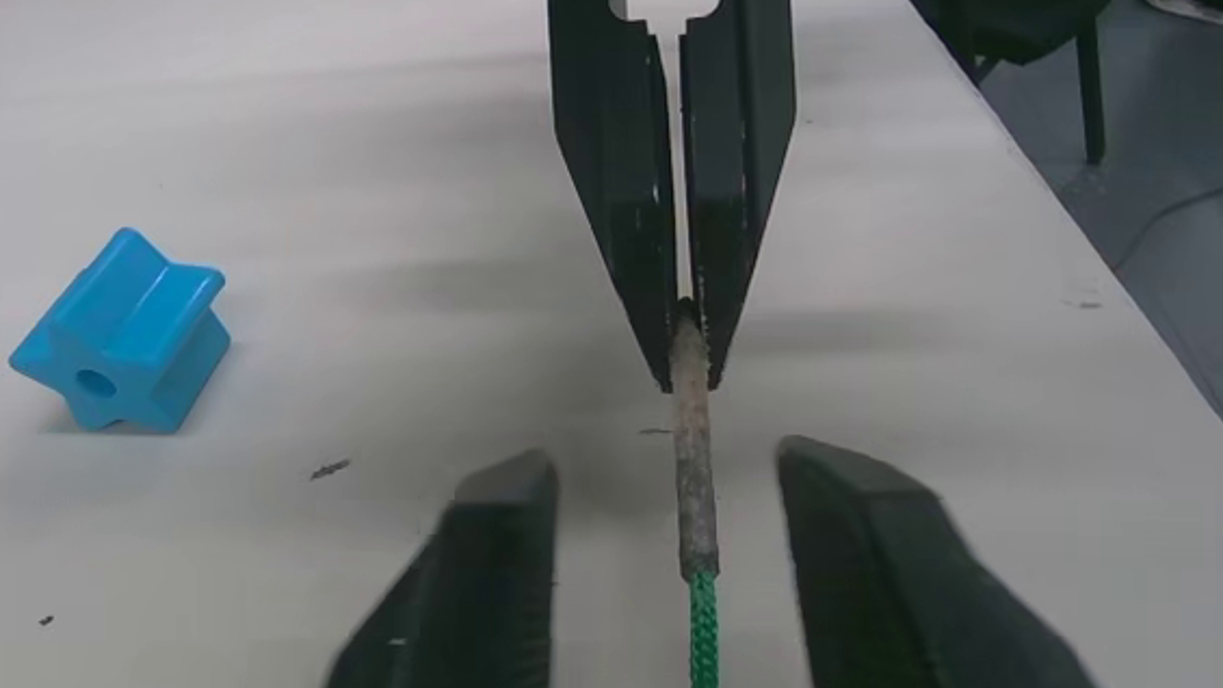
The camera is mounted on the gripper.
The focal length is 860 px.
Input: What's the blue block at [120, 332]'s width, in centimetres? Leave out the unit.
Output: 3.9
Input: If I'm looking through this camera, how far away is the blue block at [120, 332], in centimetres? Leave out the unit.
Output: 16.0
